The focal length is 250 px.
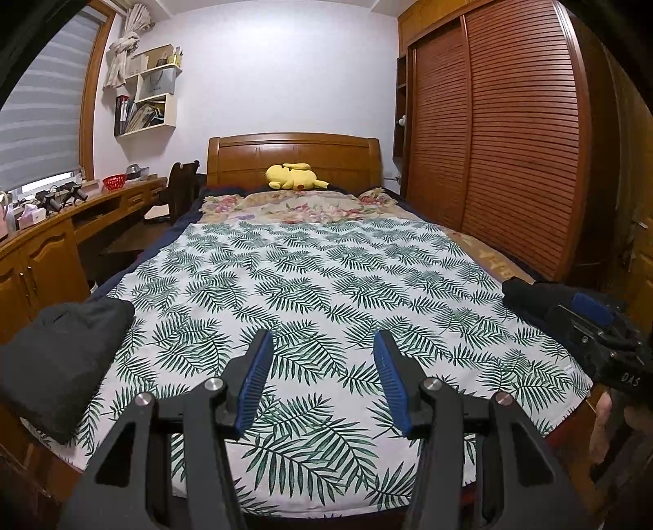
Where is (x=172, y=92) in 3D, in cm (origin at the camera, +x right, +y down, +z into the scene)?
(-124.0, -146.2, 136.4)

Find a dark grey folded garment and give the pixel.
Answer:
(61,359)

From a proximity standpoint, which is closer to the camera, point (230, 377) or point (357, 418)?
point (230, 377)

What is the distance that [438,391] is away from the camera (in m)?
0.072

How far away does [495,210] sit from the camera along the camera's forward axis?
0.937m

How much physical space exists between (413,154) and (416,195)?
0.326 metres

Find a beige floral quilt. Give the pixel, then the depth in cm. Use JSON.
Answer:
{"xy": [294, 206], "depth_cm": 157.7}

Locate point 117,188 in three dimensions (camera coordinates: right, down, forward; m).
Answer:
(-1.528, -0.614, 1.302)

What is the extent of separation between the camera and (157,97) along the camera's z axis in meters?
1.285

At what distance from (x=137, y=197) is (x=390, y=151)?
212.3 centimetres

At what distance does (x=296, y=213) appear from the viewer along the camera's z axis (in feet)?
4.834

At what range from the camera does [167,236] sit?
0.987 metres

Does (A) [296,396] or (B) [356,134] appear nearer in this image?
(A) [296,396]

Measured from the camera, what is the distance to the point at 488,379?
1.152ft

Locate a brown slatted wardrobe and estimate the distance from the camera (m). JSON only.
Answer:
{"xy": [489, 142], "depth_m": 0.881}

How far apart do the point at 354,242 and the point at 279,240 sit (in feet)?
0.936

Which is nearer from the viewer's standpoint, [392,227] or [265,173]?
[392,227]

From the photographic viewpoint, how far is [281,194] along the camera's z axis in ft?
5.488

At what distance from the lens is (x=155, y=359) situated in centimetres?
37.0

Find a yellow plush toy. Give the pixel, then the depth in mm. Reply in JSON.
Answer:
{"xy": [295, 175], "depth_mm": 1737}

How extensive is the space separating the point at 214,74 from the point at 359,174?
156.9 centimetres
